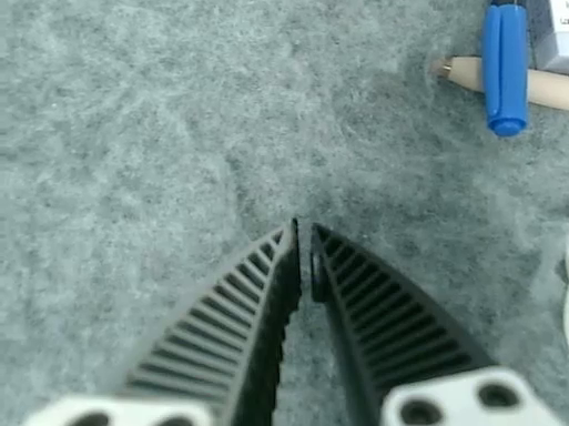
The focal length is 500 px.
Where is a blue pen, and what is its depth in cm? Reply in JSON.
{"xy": [506, 17], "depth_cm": 16.2}
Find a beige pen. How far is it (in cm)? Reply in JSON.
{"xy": [556, 91], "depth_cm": 16.2}
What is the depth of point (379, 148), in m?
0.170
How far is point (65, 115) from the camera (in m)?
0.176
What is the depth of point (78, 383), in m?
0.151
